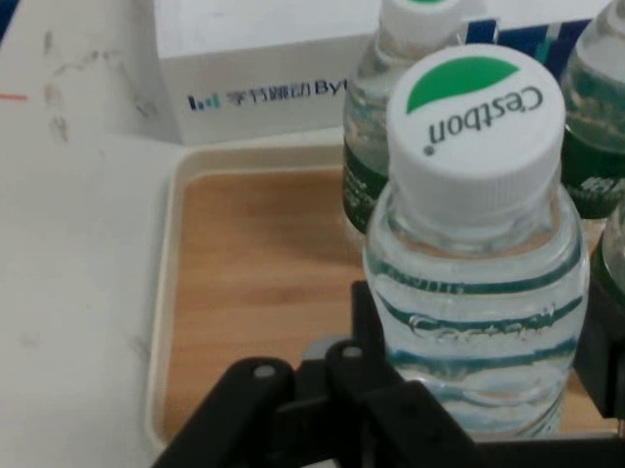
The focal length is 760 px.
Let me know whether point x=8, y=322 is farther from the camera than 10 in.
Yes
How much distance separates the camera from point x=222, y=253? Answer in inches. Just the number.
17.5
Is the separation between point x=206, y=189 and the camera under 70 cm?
Yes
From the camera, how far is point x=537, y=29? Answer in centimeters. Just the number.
44.1
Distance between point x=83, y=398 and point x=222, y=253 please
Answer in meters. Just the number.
0.108
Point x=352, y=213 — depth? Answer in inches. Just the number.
15.7
